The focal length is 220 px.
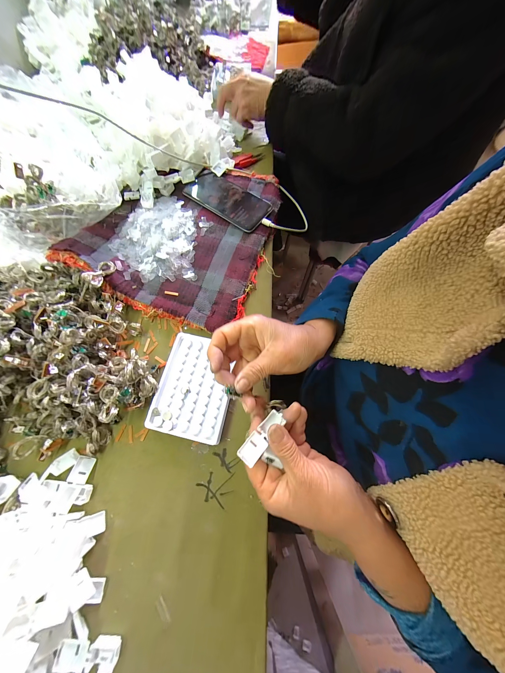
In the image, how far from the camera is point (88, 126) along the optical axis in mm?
463

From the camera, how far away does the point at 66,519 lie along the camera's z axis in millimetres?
244

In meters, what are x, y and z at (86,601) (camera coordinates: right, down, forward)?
(-0.164, 0.262, 0.218)

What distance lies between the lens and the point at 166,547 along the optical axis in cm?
24.2

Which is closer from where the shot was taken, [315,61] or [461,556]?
[461,556]

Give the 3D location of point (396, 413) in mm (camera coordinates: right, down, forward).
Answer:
(146, 78, 224)

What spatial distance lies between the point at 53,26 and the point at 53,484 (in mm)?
1112

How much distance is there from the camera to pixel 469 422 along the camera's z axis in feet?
0.574

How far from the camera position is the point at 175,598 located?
23.0 centimetres

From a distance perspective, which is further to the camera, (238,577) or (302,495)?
(238,577)

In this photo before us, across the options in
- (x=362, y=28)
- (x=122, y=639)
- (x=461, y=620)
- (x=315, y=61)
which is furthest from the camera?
(x=315, y=61)

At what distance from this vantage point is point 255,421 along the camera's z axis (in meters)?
0.226

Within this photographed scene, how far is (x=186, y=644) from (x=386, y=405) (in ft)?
1.017

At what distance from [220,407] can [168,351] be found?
0.379 ft

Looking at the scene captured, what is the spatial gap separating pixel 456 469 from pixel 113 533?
1.139 feet

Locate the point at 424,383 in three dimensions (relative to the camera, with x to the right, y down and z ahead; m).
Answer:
(0.161, 0.044, 0.208)

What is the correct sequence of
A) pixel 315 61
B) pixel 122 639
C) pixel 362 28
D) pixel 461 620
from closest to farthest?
pixel 461 620
pixel 122 639
pixel 362 28
pixel 315 61

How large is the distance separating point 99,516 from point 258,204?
501 mm

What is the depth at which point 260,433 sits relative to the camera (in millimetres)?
219

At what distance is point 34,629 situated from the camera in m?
0.201

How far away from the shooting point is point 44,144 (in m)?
0.463

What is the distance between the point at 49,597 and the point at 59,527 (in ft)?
0.175

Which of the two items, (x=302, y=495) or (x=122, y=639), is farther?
(x=122, y=639)
